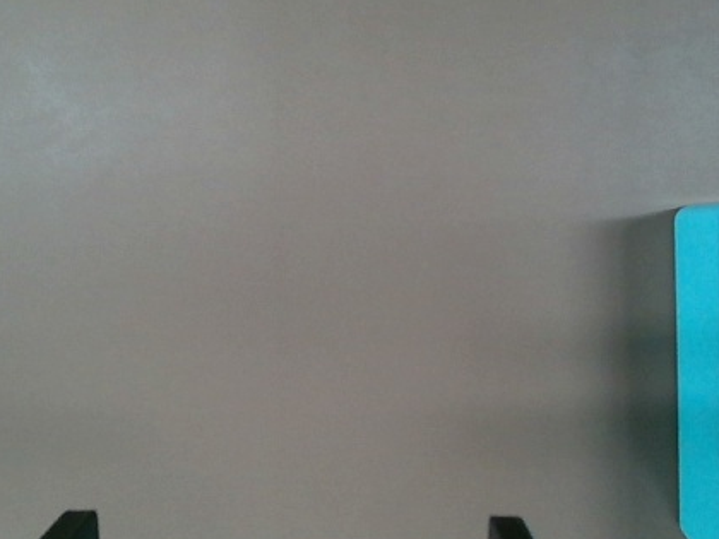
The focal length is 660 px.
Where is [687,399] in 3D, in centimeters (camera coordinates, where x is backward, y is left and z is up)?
(-56.8, -28.0, -11.1)

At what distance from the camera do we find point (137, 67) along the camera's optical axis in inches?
21.67

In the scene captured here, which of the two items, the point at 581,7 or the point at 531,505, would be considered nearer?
the point at 581,7

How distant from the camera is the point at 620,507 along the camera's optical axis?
600mm

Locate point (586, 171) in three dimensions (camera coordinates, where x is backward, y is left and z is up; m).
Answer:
(-0.566, -0.191, 0.082)

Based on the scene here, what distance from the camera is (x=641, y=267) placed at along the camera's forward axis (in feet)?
1.887

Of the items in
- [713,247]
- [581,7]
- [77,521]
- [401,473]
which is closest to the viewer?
[77,521]

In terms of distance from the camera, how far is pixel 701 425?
0.544 meters

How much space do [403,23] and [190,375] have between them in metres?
0.351

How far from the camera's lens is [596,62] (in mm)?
555

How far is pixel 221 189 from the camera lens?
56.3 centimetres

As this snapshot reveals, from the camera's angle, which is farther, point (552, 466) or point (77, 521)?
point (552, 466)

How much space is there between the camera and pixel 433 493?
0.596m

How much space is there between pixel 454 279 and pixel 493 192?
0.266 feet

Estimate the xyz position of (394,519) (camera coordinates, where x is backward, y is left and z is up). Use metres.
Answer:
(-0.598, -0.032, -0.228)

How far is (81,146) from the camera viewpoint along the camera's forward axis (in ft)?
1.828

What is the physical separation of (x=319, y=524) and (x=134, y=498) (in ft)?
0.560

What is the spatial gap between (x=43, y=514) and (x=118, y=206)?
0.294 metres

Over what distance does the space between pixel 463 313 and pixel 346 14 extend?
0.269 meters

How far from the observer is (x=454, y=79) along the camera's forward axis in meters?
0.555

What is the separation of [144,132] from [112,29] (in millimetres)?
87

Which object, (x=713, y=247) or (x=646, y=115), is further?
(x=646, y=115)

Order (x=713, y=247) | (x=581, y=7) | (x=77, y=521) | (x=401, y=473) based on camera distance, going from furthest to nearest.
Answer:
(x=401, y=473) > (x=581, y=7) > (x=713, y=247) > (x=77, y=521)
